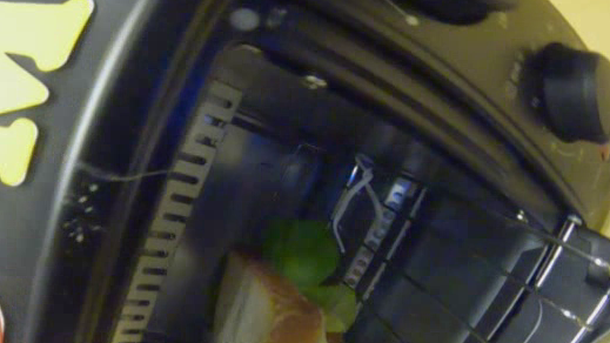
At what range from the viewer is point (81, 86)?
48.0cm

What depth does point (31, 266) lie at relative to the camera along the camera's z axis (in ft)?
1.528

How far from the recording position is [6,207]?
0.456 meters

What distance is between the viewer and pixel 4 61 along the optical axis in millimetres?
450

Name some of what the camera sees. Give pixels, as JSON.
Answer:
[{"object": "wire rack", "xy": [494, 314]}]

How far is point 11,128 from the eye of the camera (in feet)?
1.503

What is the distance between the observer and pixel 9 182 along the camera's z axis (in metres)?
0.459

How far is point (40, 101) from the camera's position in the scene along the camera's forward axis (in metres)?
0.468

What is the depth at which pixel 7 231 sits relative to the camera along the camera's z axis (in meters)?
0.456
